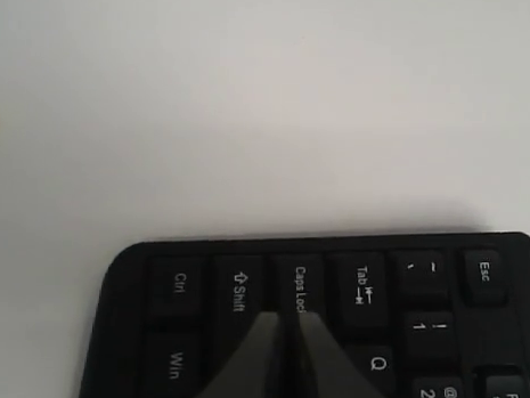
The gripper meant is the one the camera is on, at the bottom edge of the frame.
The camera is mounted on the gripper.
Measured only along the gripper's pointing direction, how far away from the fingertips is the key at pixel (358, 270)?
The forward offset of the key at pixel (358, 270) from the gripper's fingertips along the approach axis is 0.056 m.
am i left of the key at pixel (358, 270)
Yes.
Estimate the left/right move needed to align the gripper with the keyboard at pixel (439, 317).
The lateral shift required before the jaws line up with the keyboard is 0.046 m to the right.
